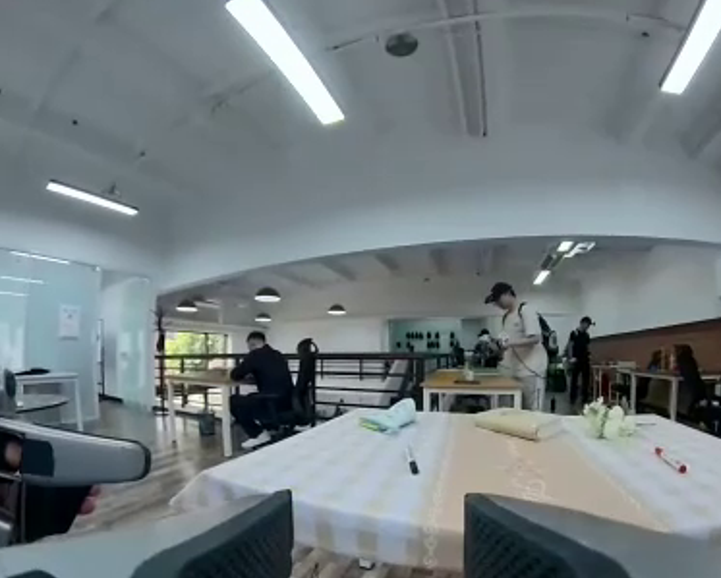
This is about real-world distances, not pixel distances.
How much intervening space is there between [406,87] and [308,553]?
4091mm

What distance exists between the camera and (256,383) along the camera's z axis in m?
2.761

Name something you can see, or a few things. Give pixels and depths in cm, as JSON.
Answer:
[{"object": "black pen", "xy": [412, 464], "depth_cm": 52.8}]

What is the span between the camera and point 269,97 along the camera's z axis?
10.461 ft

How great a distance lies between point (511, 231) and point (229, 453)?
3.778m

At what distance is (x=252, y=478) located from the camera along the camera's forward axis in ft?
1.513

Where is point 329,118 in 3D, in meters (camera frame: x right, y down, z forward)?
(-0.262, -1.454, 2.408)

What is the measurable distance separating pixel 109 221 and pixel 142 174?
3.239 feet

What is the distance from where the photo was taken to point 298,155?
4.237 metres

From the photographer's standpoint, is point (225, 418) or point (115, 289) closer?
point (225, 418)

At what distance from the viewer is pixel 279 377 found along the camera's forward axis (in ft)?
9.018

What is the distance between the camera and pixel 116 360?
4.910 metres

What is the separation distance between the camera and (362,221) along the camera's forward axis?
366.5 cm

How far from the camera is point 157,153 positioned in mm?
3850

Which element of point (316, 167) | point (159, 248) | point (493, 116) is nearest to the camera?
point (493, 116)

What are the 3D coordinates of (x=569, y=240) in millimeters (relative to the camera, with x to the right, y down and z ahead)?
(2238, -613, 2811)

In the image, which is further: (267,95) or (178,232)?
(178,232)

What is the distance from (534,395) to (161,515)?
3151 mm
